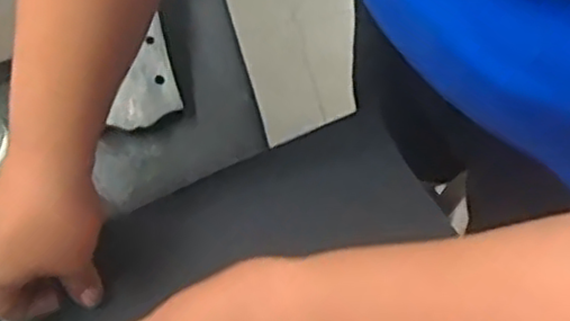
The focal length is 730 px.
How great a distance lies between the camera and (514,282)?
30.8cm

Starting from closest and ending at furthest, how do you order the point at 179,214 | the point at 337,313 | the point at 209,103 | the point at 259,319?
1. the point at 337,313
2. the point at 259,319
3. the point at 179,214
4. the point at 209,103

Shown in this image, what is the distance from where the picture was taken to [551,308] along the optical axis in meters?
0.295

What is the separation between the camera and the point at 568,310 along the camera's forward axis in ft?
0.958

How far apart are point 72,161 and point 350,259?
0.170 m

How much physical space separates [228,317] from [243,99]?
0.793 feet

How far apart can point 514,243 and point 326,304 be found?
96mm

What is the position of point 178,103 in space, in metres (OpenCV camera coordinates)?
(-0.086, -0.046, 0.583)

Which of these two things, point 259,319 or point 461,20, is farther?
point 259,319

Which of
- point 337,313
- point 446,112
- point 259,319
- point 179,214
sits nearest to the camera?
point 337,313

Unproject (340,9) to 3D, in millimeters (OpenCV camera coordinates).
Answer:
(115, -317, 1538)

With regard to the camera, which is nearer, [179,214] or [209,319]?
[209,319]

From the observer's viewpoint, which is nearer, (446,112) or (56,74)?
(56,74)

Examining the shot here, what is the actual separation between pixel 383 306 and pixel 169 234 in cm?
22.9

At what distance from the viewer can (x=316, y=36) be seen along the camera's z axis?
1.512 meters

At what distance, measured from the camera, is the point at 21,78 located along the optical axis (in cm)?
39.6

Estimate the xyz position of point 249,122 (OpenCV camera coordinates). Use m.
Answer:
(-0.030, -0.032, 0.612)

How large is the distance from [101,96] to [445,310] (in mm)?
223

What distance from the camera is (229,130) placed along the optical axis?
60.7cm

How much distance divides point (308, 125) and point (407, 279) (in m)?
1.130

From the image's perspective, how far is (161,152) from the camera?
0.589 m

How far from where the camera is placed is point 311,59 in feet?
4.912

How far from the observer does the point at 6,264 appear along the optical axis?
0.447 m
